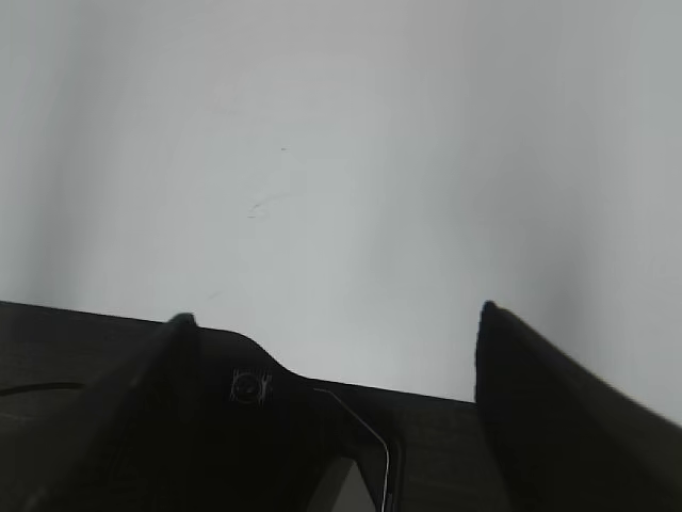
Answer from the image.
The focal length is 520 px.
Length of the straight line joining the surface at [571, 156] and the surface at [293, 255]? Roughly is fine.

Somewhere around 21 centimeters.

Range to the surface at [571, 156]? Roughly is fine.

I'd estimate 37 centimeters.

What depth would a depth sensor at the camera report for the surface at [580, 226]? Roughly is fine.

Roughly 36 centimeters from the viewpoint.

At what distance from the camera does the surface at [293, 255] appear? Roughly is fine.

Its depth is about 39 centimeters.

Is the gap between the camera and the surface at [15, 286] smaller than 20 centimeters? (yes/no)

no

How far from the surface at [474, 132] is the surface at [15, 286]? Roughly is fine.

Around 37 centimeters, point to point.

